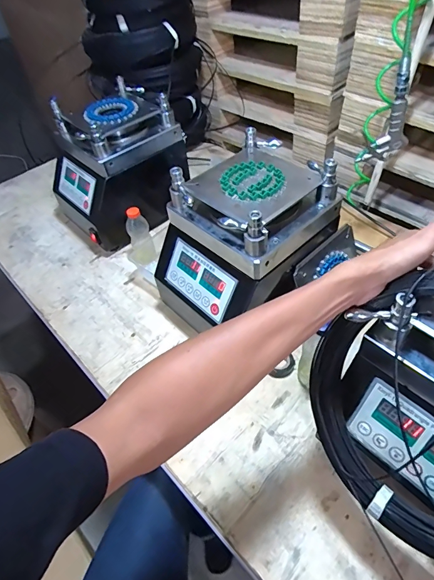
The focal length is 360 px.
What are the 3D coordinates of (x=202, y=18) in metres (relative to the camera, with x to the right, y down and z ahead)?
(-0.043, -0.824, 1.082)

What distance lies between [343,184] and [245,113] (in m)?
0.38

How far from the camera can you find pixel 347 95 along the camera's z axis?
35.41 inches

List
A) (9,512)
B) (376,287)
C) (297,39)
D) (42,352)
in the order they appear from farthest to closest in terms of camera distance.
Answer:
(42,352), (297,39), (376,287), (9,512)

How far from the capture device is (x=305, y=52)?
92.5cm

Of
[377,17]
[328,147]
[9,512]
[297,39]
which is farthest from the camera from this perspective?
[328,147]

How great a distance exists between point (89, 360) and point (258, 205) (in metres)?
0.45

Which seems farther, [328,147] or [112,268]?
[328,147]

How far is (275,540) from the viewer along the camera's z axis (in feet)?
1.65

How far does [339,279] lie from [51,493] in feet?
0.96

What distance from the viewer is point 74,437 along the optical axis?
0.875 feet

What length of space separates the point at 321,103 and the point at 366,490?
0.94 meters

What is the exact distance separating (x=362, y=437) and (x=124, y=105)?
0.82m

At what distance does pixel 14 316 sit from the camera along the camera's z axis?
1795mm

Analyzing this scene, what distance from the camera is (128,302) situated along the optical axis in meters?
0.80

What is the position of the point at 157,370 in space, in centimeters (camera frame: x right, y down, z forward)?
(-5.0, 6.8, 31.3)

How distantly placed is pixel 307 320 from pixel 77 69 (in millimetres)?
1488

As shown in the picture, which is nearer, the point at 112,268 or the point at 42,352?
the point at 112,268

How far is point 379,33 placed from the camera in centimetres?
76.5

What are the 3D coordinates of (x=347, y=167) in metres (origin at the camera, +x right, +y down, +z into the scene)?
(0.385, -0.360, 1.040)

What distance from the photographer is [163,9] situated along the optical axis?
94.7cm

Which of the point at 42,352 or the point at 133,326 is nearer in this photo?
the point at 133,326

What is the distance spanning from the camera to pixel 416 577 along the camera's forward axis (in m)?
0.46
